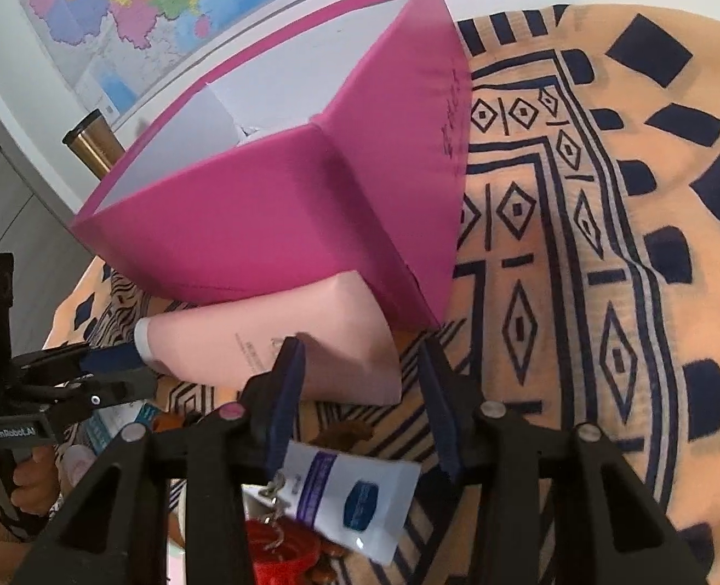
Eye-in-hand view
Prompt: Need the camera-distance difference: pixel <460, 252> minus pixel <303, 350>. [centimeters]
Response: 5

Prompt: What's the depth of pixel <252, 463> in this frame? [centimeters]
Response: 7

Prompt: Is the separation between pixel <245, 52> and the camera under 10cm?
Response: no

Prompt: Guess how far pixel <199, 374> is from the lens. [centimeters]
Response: 16

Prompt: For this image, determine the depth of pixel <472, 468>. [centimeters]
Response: 7

